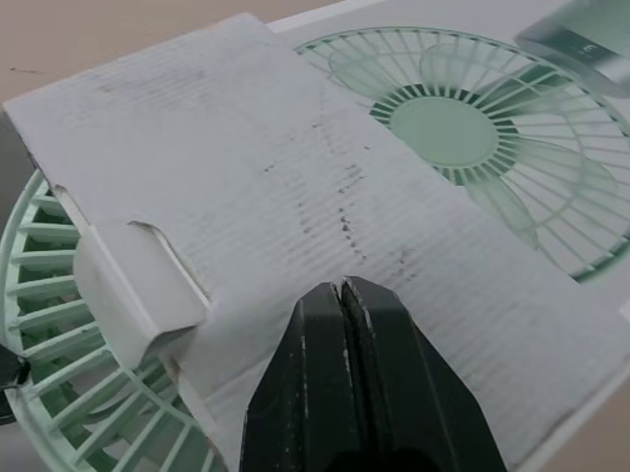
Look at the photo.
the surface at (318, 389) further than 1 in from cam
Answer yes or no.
yes
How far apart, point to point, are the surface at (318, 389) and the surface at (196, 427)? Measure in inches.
1.8 in
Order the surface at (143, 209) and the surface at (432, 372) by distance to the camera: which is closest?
the surface at (432, 372)
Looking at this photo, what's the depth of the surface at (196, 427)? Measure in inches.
3.8 in
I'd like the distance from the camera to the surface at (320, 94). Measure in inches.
5.6 in
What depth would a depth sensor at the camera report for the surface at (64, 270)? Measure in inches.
4.7 in
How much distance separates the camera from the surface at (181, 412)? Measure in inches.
3.8 in
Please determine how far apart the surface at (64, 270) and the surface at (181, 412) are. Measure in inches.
1.9 in
